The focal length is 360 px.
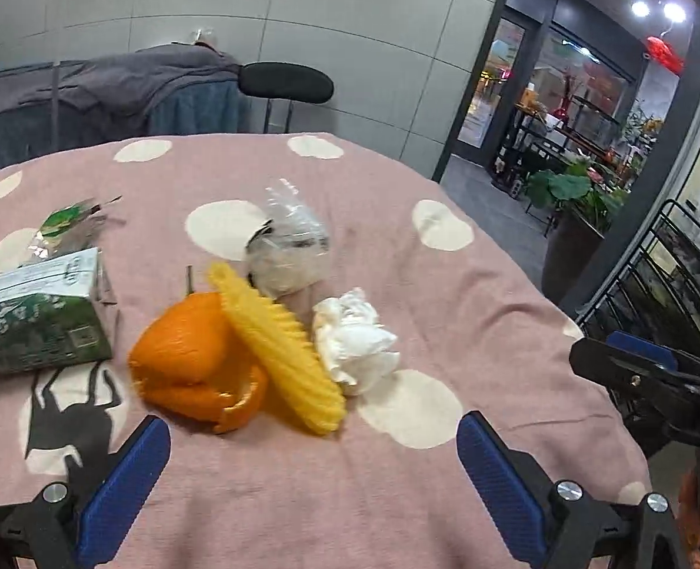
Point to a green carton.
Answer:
(20, 320)

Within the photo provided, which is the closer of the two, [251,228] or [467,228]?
[251,228]

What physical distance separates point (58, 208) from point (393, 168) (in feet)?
1.195

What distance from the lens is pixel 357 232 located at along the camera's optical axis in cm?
30.7

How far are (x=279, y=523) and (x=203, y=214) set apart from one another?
23.4 cm

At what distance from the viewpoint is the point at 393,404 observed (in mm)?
220

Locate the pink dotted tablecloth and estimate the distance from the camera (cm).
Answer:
(290, 537), 11.9 cm

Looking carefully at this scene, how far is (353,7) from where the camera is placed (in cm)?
96.7

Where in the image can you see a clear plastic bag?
[289,249]

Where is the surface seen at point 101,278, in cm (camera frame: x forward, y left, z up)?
(16.1, 13.2, 0.6)

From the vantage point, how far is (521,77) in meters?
3.422

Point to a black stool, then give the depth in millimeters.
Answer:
(286, 81), 1050 millimeters

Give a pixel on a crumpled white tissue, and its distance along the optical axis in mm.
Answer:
[356,341], 203 mm

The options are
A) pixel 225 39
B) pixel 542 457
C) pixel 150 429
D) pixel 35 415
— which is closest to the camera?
pixel 150 429

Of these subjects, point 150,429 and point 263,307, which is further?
point 263,307

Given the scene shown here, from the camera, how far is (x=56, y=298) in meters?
0.126

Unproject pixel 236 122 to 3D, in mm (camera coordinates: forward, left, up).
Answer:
(1038, 351, 529)

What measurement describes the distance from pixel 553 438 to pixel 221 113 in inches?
42.58

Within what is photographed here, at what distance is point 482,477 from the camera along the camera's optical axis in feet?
0.294

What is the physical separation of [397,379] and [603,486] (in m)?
0.162

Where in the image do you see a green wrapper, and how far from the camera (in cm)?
(64, 226), 19.4 cm

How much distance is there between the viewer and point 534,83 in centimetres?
344.3

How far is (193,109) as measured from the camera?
785 mm
